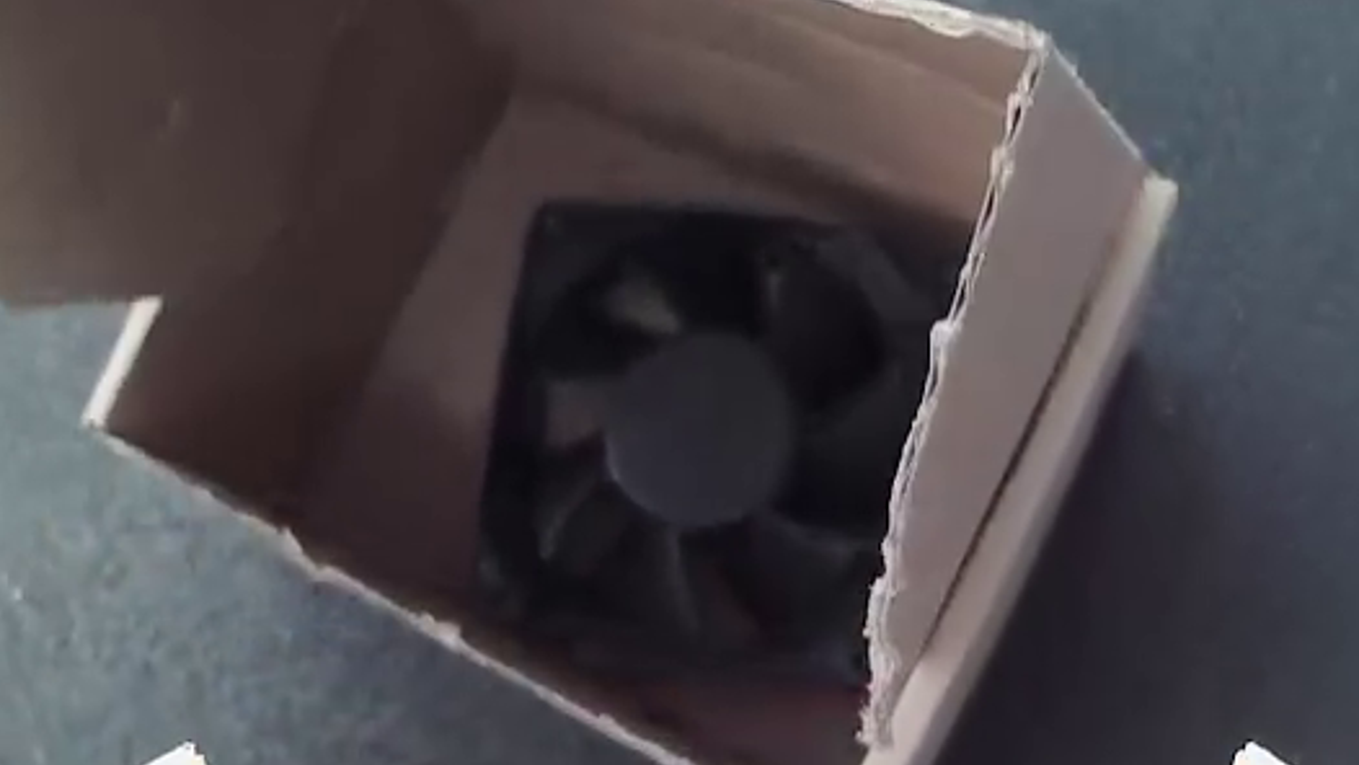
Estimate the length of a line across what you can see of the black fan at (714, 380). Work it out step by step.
Actual span: about 9.6 cm
Edge pixels: (657, 668), (747, 215)
Span in the image = sqrt((747 - 657)^2 + (668 - 215)^2) = 462 px
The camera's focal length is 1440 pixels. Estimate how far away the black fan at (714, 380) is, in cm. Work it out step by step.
Depth = focal length * actual span / span in the image = 1440 * 9.6 / 462 = 29.9 cm
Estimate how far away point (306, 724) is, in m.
0.341
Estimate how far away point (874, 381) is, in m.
0.279
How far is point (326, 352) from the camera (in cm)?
32.8
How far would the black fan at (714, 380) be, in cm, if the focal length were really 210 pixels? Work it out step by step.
Depth = focal length * actual span / span in the image = 210 * 9.6 / 462 = 4.4 cm
